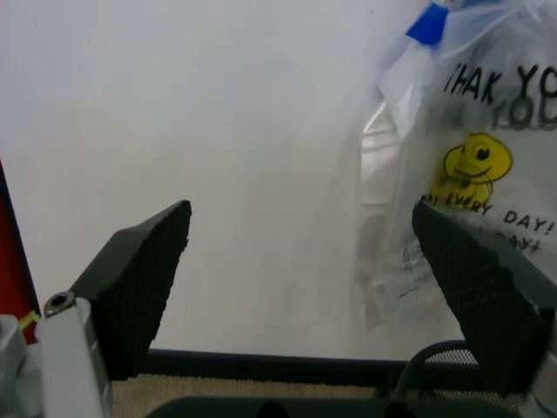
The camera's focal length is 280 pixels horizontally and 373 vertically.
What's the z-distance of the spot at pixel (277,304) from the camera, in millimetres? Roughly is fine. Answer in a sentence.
The distance from the camera to the spot at pixel (277,304) is 577 mm.

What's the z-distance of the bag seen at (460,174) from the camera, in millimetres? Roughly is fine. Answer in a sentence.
The distance from the camera to the bag seen at (460,174) is 463 mm.

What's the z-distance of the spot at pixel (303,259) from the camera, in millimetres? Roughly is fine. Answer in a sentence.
The distance from the camera to the spot at pixel (303,259) is 548 mm.

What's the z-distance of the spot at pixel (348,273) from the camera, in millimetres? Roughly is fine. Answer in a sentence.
The distance from the camera to the spot at pixel (348,273) is 551 mm.

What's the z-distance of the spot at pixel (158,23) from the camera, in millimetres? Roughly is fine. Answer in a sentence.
The distance from the camera to the spot at pixel (158,23) is 448 mm.

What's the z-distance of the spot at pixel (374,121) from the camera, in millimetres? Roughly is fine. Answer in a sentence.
The distance from the camera to the spot at pixel (374,121) is 399 mm.

